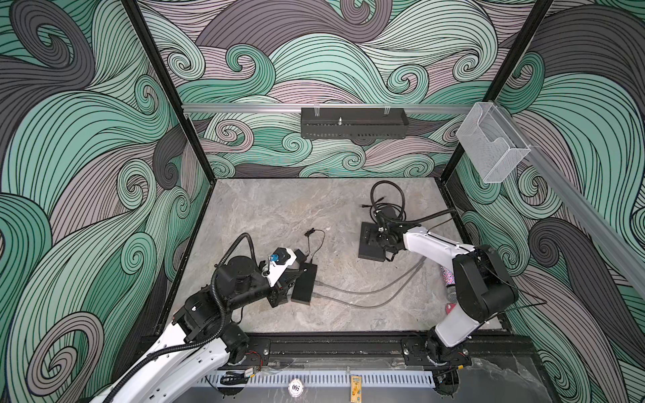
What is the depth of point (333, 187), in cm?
121.9
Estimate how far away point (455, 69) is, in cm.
89.1
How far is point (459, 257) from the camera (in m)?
0.490
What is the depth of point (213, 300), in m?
0.500
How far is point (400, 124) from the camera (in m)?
0.975
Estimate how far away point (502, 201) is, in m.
0.907
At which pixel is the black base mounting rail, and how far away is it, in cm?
(262, 351), 74.6 cm
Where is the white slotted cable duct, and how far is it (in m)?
(417, 377), 0.712 m
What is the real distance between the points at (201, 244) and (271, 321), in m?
0.433
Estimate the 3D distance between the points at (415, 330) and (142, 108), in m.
1.156
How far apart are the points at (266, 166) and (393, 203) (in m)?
0.657
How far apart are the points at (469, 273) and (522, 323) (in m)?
0.582
